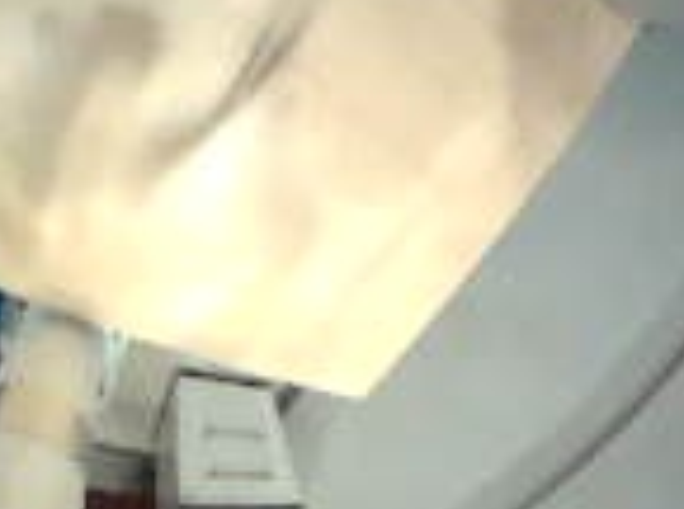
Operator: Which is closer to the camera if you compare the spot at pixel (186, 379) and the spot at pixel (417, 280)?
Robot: The spot at pixel (417, 280).
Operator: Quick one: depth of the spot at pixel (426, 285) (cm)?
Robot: 37.0 centimetres.
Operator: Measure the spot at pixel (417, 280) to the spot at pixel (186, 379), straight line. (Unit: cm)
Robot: 112.7 centimetres.
